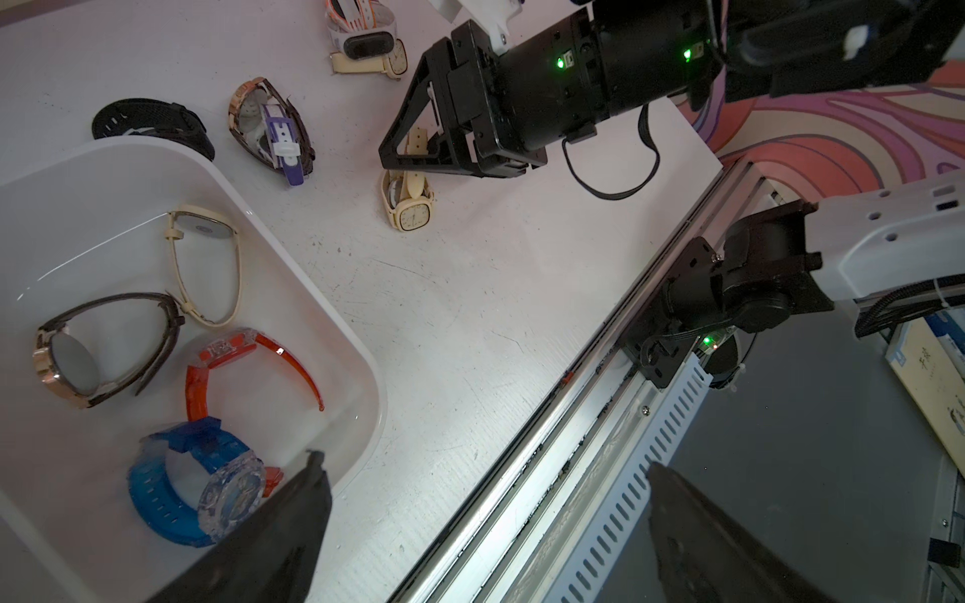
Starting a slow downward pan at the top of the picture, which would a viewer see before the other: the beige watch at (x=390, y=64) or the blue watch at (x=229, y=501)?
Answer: The beige watch.
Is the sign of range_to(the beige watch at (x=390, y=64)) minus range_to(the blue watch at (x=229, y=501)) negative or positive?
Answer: Positive.
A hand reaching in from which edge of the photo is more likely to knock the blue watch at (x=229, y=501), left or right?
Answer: Left.
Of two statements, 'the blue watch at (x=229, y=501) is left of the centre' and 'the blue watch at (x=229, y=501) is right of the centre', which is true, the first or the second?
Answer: The first.
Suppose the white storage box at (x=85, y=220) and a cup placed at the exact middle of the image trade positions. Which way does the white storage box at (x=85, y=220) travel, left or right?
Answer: Right.
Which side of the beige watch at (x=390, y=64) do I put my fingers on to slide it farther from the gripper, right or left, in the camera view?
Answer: Right.
